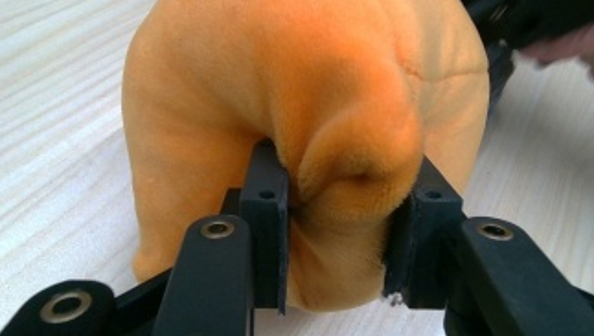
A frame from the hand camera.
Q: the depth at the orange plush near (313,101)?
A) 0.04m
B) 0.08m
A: B
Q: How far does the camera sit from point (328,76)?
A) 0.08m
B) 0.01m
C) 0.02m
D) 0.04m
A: A
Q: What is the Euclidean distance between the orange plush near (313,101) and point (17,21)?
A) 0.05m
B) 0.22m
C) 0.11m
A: B
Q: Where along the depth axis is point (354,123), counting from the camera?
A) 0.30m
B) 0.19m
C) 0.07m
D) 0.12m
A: C
